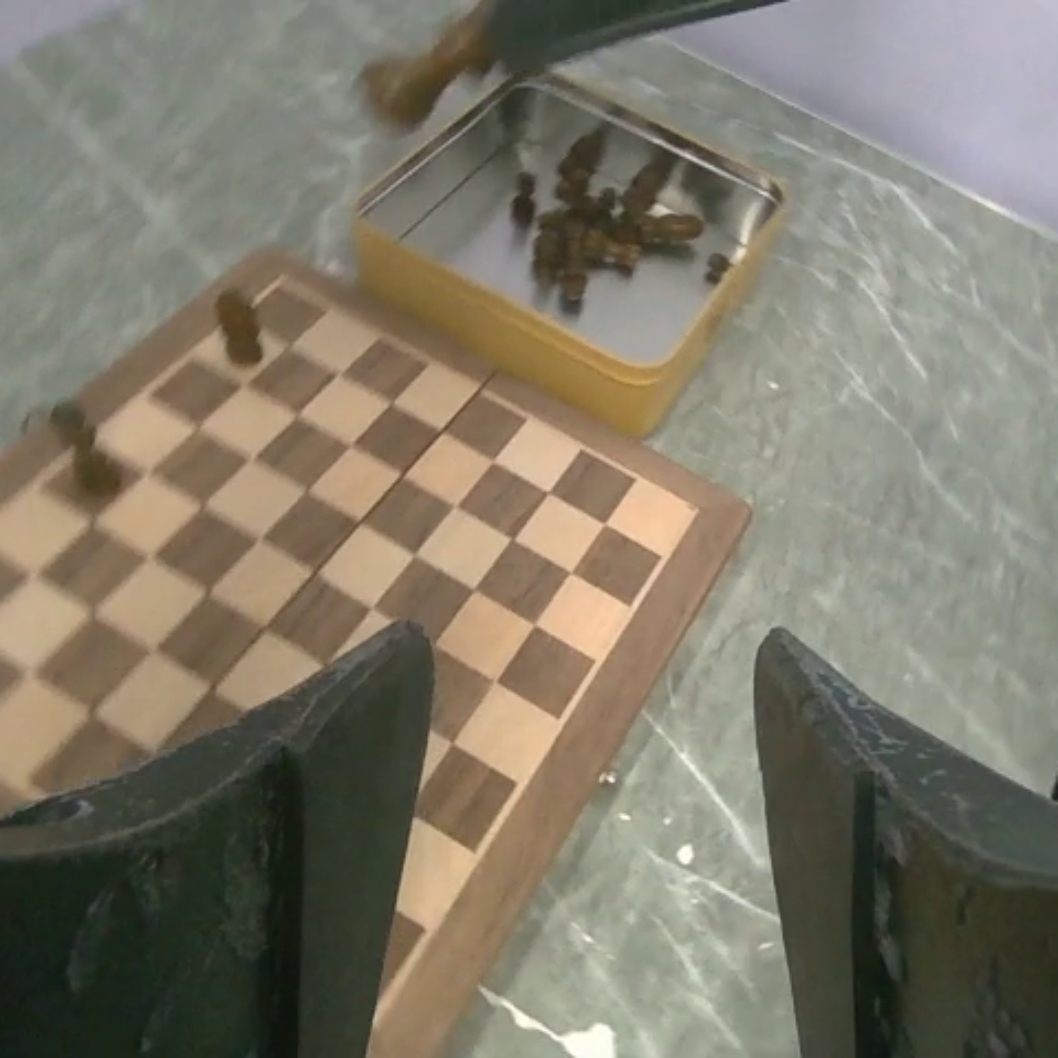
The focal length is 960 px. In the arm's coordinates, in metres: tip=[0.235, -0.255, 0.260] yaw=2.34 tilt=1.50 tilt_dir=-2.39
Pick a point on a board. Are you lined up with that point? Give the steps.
Board: at (362, 486)
Spot straight below the gripper: (507, 961)
Error right in the image: about -0.080 m
Error up in the image: about 0.188 m
Image right, in the arm's axes = (cos(yaw), sin(yaw)) = (cos(2.34), sin(2.34)) = (-0.696, 0.718)
Image up, in the arm's axes = (-sin(yaw), cos(yaw)) = (-0.718, -0.696)
Move = error right * image right + error up * image up = -0.080 * (-0.696, 0.718) + 0.188 * (-0.718, -0.696) = (-0.079, -0.188) m
Target = tip + move = (0.235, -0.255) + (-0.079, -0.188) = (0.156, -0.443) m
Distance to move = sqrt((-0.079)^2 + (-0.188)^2) = 0.204 m
Lined up (within 0.02 m)? 0.204 >= 0.02, so no
